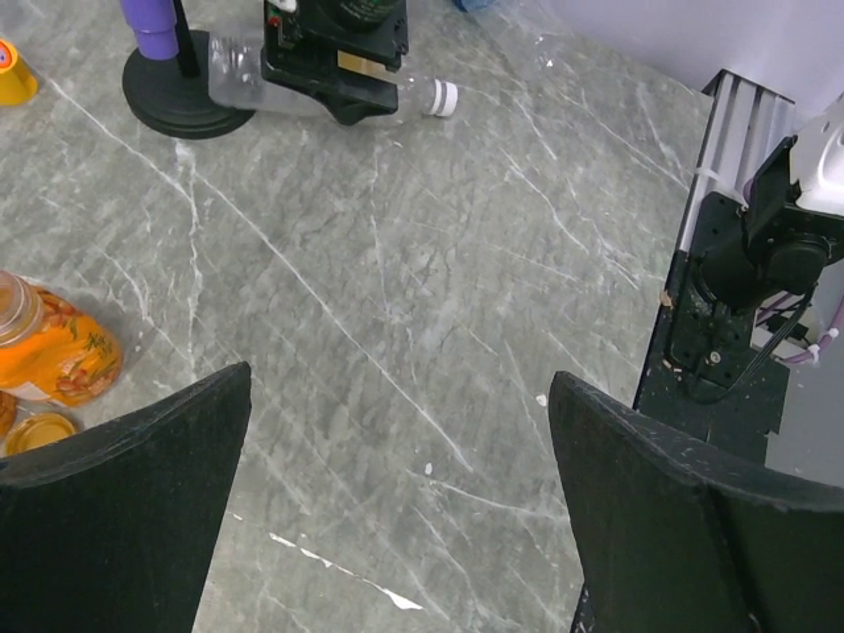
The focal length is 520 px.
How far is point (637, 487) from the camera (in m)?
0.089
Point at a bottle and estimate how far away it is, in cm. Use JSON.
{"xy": [60, 356], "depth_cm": 29.9}
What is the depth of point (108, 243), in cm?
39.5
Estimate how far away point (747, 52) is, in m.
0.573
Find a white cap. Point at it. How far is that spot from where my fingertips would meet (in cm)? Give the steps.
Where the fingertips would meet: pixel (399, 381), depth ≈ 14.9 cm
White cap: pixel (446, 95), depth ≈ 48.0 cm
Forward = object depth - fingertip depth = 48.0 - 14.9 = 33.1 cm
Right of the fingertips ≈ 3.0 cm
Down from the fingertips ≈ -22.7 cm
Distance = √(forward² + right² + down²) = √(33.1² + 3.0² + (-22.7)²) = 40.2 cm
